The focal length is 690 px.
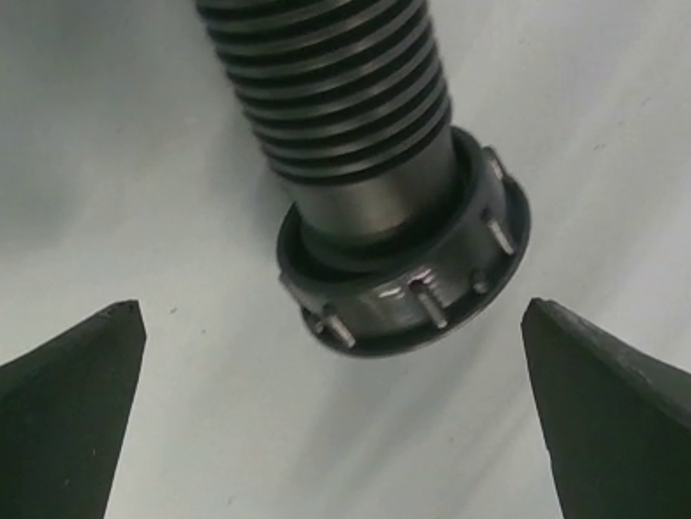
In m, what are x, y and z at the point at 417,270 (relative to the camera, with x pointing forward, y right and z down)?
(0.149, 0.015, 0.002)

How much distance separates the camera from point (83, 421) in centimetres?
11.9

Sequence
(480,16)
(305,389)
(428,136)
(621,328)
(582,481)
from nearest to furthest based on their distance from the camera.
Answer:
(582,481) < (428,136) < (480,16) < (305,389) < (621,328)

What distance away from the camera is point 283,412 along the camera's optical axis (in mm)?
241

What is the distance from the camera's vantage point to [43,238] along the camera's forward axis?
0.500 feet

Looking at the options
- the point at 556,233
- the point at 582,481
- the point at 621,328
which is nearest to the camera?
the point at 582,481

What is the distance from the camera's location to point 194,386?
206 millimetres

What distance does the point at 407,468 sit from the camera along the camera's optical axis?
325 mm

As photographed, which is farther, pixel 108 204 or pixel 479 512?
pixel 479 512

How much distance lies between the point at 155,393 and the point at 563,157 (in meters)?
0.171

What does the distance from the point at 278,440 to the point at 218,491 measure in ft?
0.087

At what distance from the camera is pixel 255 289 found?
0.200 meters

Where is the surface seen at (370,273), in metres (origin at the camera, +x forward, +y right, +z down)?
(0.155, 0.005, 0.003)

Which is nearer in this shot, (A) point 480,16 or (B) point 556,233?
(A) point 480,16

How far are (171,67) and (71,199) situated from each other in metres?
0.037

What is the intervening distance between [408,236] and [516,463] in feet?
0.960

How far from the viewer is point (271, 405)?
0.234 metres

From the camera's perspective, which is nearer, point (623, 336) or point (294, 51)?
point (294, 51)

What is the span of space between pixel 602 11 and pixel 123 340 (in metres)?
0.188

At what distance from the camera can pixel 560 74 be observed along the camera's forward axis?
0.233 meters

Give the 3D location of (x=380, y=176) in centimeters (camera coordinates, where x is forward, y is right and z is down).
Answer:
(13.9, 0.7, -1.7)

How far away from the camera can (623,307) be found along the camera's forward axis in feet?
1.235

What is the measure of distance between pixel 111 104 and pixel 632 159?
9.17 inches
